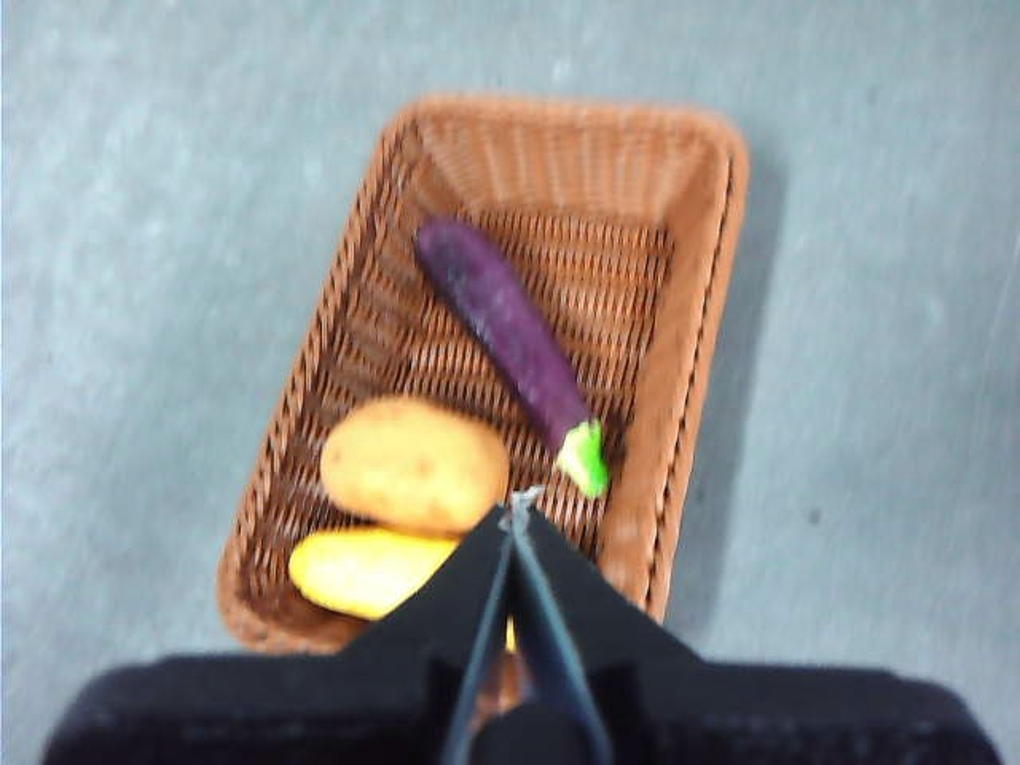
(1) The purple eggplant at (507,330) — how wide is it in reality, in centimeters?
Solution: 3.2 centimeters
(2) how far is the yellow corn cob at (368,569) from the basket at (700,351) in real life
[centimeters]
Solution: 17.2 centimeters
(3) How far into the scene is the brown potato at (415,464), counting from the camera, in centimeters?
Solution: 31.1 centimeters
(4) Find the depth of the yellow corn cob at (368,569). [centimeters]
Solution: 31.2 centimeters
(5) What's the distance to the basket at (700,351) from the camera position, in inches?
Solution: 12.3 inches
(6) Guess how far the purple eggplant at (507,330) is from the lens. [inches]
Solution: 13.8 inches
